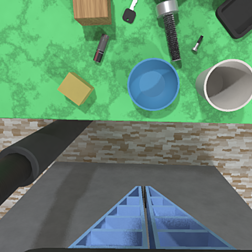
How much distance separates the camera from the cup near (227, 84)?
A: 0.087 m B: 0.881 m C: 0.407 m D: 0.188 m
C
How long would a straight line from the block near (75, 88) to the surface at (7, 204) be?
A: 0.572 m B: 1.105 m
B
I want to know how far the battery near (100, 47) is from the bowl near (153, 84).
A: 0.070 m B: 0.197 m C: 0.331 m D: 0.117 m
D
